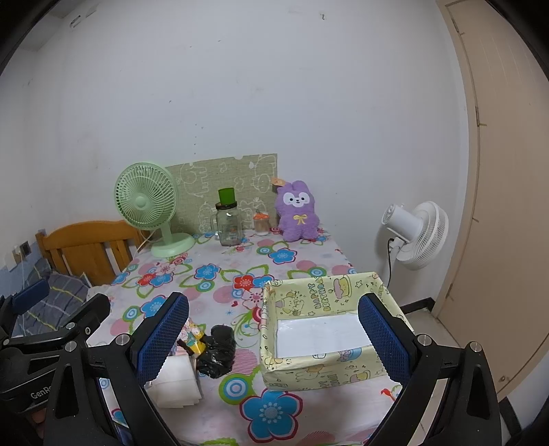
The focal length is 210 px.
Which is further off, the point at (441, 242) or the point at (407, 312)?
the point at (407, 312)

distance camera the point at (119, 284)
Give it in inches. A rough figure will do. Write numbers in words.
twenty inches

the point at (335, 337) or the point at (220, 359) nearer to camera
the point at (220, 359)

